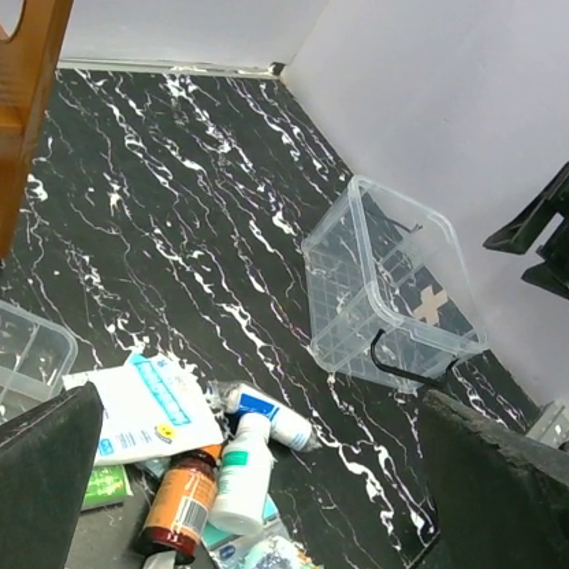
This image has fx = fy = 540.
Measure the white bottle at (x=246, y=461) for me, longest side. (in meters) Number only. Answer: 0.103
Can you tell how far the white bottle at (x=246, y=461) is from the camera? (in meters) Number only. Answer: 0.446
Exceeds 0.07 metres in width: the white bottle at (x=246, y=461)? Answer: nope
